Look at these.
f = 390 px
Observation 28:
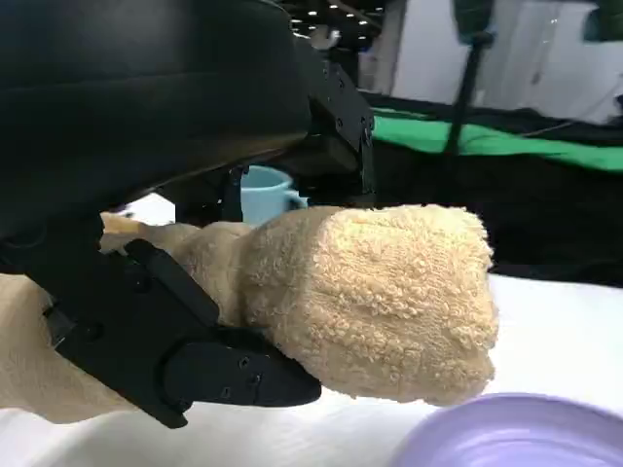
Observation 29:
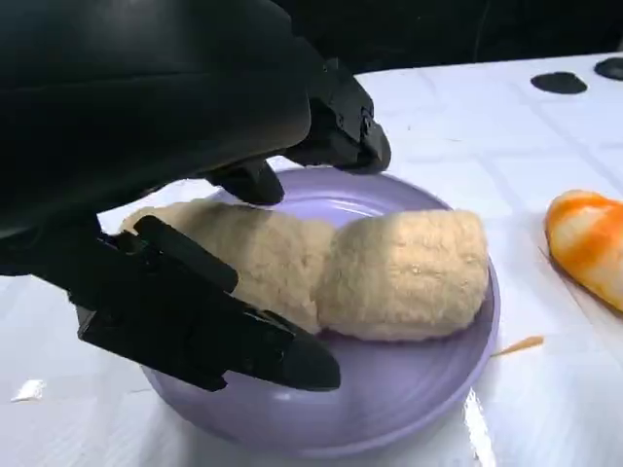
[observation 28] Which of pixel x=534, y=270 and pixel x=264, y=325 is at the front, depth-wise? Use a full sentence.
Between pixel x=534, y=270 and pixel x=264, y=325, the one more in the foreground is pixel x=264, y=325.
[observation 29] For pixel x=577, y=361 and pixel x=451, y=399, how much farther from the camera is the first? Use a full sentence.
Pixel x=577, y=361 is more remote from the camera than pixel x=451, y=399 by 3.8 cm.
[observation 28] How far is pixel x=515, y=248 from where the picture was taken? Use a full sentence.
From where the picture was taken, pixel x=515, y=248 is about 71.8 cm away.
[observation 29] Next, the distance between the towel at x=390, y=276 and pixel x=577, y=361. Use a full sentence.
distance from the towel at x=390, y=276 to pixel x=577, y=361 is roughly 11.5 cm
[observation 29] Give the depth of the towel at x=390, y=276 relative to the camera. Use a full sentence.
Relative to the camera, the towel at x=390, y=276 sits at a depth of 18.0 cm.
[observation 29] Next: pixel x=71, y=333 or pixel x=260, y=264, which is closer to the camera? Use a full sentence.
When pixel x=71, y=333 and pixel x=260, y=264 are compared by distance to the camera, the closer is pixel x=260, y=264.
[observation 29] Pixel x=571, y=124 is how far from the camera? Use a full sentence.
Looking through the camera, pixel x=571, y=124 is about 38.2 cm away.
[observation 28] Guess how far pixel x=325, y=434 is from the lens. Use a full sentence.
The camera is separated from pixel x=325, y=434 by 21.5 cm.
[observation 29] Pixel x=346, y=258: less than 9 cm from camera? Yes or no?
No.
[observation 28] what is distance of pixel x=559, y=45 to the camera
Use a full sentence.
Along the camera's viewing axis, pixel x=559, y=45 is 133.8 cm out.
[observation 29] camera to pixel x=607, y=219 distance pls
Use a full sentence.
The estimated depth of pixel x=607, y=219 from the camera is 23.2 cm.
